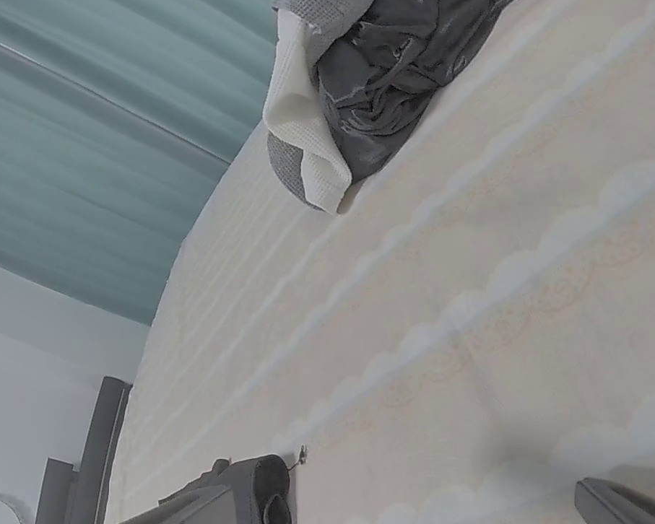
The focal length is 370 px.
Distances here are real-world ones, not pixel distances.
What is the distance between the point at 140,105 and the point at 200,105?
28.5 cm

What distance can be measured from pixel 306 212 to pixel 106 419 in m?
2.618

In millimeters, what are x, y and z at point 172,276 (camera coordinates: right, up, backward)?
(-629, -48, -1500)

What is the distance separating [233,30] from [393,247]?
1.548m

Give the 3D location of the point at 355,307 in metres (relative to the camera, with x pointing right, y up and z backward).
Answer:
(0.017, -0.028, -0.233)

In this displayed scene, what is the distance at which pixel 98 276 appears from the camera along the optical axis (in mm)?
2374

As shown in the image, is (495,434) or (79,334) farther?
(79,334)

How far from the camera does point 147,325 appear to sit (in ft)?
9.005

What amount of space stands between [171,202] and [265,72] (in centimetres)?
87.7

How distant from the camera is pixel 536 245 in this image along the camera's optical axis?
137 mm

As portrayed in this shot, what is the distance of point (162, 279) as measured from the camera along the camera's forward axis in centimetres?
242.3

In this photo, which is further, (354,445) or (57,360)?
(57,360)

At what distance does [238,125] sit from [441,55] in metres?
1.591

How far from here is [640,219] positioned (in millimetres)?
101

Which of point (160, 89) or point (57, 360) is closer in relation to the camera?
point (160, 89)

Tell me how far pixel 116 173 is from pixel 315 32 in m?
1.962

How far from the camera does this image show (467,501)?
111 mm

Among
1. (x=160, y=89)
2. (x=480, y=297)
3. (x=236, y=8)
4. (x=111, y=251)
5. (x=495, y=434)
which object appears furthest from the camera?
(x=111, y=251)

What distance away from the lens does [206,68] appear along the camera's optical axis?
1.506 metres

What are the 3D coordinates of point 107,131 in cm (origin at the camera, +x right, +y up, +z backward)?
(-107.0, 63.5, -168.8)

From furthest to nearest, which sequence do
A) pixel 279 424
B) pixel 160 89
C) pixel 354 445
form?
pixel 160 89
pixel 279 424
pixel 354 445

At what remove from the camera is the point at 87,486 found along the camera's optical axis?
193.4cm

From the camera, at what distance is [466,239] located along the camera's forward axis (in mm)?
174
